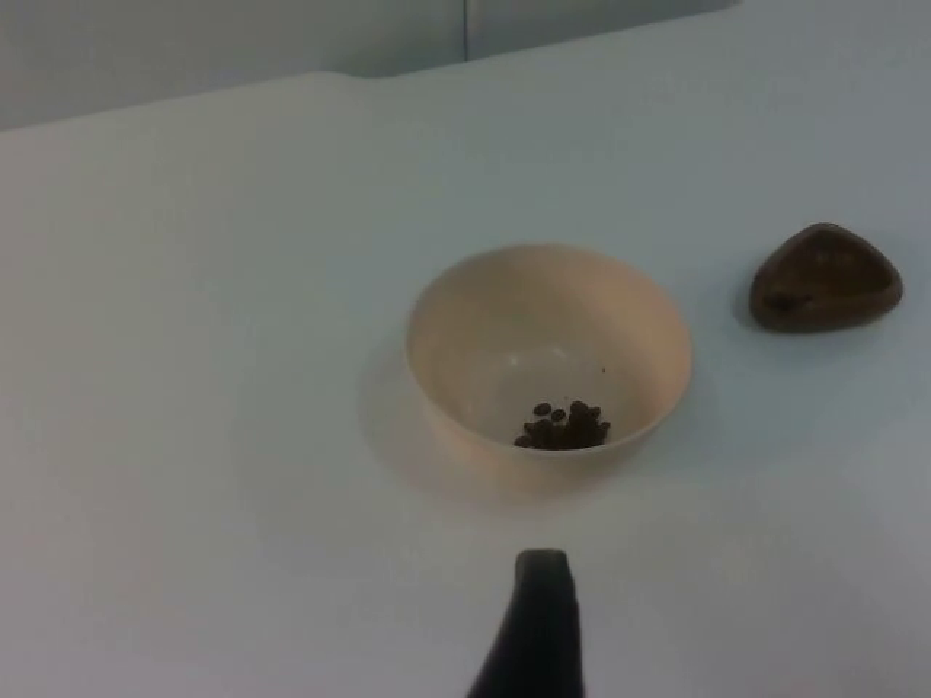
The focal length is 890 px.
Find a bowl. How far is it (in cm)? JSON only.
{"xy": [525, 326], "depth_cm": 51.4}
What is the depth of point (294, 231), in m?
0.604
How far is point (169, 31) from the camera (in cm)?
67.3
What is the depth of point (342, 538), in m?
0.446
